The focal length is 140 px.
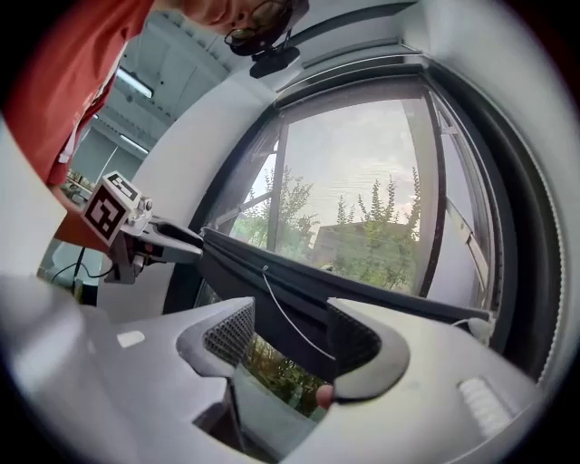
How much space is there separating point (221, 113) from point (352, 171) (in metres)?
0.56

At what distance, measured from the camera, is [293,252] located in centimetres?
64.5

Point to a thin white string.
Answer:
(286, 317)

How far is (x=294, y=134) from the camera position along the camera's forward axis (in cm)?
62.6

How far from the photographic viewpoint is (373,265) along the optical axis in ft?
1.42

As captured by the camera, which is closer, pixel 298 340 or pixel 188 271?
pixel 298 340

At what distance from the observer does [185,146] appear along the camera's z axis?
36.0 centimetres

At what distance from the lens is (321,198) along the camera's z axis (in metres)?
0.55

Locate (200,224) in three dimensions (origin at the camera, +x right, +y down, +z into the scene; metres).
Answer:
(-0.305, -0.026, 0.436)

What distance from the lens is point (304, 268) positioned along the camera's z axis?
183 millimetres

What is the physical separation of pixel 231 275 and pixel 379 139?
637 mm

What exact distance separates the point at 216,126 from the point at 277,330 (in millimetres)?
655

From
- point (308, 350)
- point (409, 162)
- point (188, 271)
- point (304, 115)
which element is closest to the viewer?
point (308, 350)

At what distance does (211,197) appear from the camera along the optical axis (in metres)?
0.45

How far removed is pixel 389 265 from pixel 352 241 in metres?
0.15

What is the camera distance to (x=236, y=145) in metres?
0.50

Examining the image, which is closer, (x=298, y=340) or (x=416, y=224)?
(x=298, y=340)

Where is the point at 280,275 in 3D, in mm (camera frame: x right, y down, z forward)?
(-11, 64, 198)
